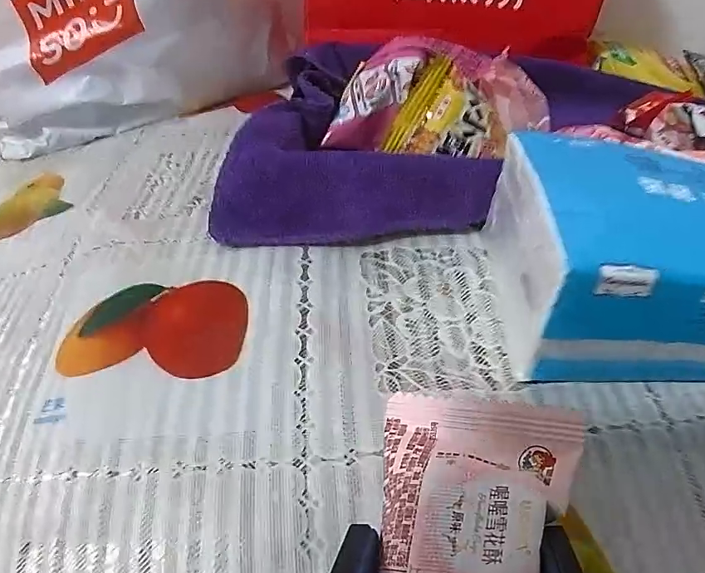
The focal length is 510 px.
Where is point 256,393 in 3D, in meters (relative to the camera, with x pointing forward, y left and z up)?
(0.164, 0.032, -0.034)

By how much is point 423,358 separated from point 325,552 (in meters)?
0.076

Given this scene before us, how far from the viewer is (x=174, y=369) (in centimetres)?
17.3

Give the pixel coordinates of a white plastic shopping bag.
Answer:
(75, 17)

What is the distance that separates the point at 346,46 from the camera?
36.1cm

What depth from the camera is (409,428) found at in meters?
0.109

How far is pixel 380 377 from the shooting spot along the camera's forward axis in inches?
6.58

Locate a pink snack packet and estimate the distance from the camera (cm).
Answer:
[473,523], 9.7 cm

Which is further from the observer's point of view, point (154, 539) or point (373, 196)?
point (373, 196)

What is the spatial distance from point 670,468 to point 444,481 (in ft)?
0.293

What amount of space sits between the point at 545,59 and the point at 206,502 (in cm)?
38.0

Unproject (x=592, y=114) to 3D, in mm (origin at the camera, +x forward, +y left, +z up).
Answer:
(349, -174, 143)

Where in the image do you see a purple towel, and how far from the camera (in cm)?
(340, 199), 21.1 cm

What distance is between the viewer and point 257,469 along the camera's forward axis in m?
0.142

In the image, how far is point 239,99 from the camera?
0.376 m

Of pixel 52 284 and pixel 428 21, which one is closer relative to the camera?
pixel 52 284

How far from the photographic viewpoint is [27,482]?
140 mm

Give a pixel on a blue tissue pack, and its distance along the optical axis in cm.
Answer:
(681, 274), 12.5 cm

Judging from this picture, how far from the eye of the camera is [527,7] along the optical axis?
0.338 metres

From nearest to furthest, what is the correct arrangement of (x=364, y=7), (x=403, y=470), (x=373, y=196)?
(x=403, y=470), (x=373, y=196), (x=364, y=7)

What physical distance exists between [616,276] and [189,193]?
21.7cm
